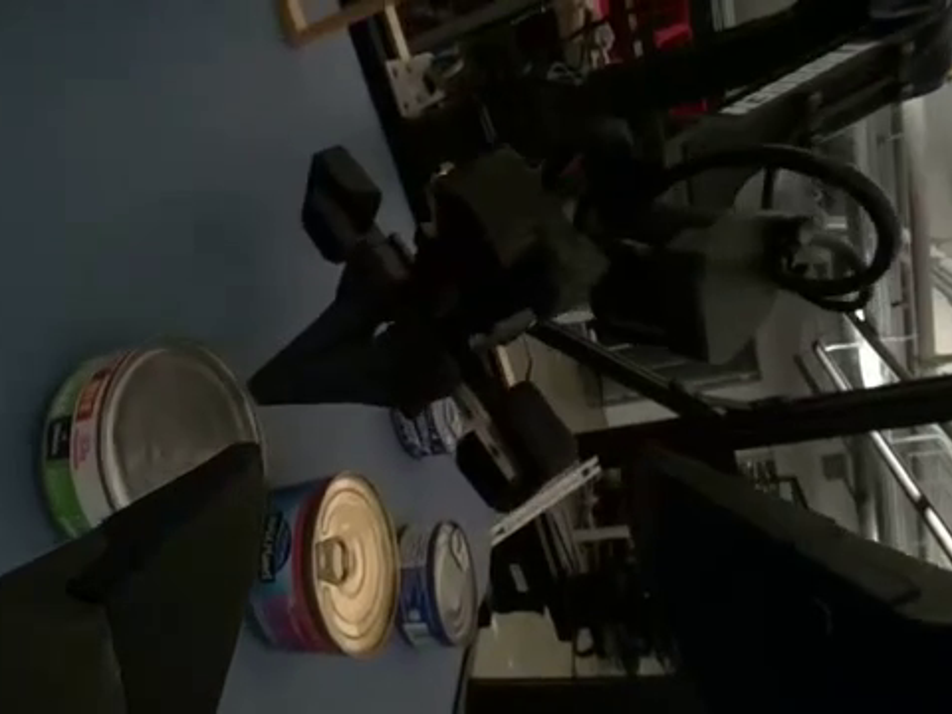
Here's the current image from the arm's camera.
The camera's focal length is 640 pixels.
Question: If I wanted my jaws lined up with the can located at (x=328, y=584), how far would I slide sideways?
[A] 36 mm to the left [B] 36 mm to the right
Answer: [A]

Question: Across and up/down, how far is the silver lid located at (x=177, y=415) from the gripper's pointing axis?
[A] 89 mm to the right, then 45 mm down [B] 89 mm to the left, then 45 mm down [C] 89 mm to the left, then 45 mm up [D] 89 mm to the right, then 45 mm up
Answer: [B]

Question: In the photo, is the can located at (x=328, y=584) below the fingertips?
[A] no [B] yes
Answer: [B]

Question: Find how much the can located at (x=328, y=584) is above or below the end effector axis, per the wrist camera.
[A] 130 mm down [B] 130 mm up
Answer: [A]

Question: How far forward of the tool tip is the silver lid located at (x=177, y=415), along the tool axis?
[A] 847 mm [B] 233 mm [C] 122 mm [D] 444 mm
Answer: [C]

